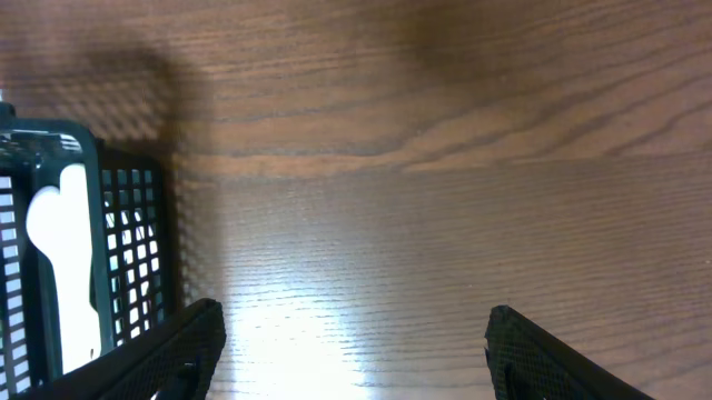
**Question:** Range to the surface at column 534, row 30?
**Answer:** 24.7 centimeters

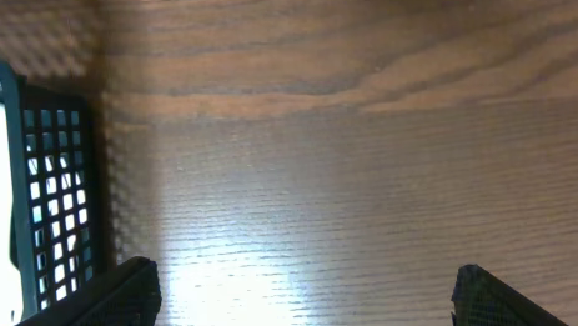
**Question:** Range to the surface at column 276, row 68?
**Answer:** 25.9 centimeters

